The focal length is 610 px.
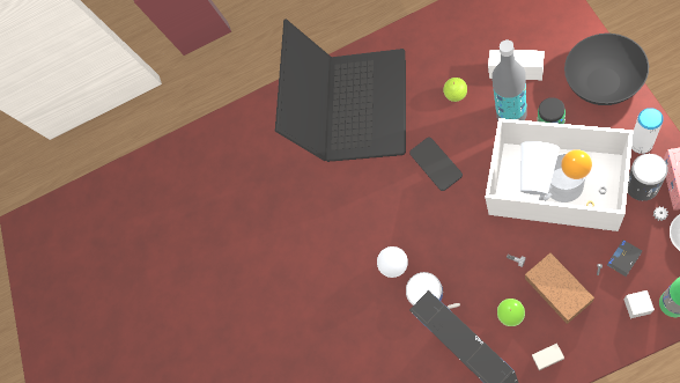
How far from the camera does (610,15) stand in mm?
2561

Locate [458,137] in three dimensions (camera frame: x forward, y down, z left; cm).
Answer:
(156.0, -14.0, -30.5)

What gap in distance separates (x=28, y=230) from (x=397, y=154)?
1.084 m

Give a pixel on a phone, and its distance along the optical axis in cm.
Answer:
(436, 163), 154.2 cm

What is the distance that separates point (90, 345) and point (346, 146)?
0.837 metres

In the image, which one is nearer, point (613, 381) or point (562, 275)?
point (562, 275)

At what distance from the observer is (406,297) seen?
144.7 centimetres

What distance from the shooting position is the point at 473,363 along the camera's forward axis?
3.467 ft

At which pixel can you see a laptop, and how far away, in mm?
(341,100), 1688 mm

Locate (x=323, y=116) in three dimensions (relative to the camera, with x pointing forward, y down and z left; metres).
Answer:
(1.661, -0.201, 0.042)

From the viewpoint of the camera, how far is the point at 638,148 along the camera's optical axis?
4.536ft

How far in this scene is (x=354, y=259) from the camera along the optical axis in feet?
4.994

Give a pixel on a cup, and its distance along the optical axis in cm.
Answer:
(537, 167), 130.9 cm

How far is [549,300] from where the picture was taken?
1300 millimetres

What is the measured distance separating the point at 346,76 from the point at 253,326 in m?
0.711

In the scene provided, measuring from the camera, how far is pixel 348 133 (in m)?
1.644

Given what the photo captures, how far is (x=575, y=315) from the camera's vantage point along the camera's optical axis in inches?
50.74

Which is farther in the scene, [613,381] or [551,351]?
[613,381]

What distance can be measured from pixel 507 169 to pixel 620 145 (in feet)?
0.884
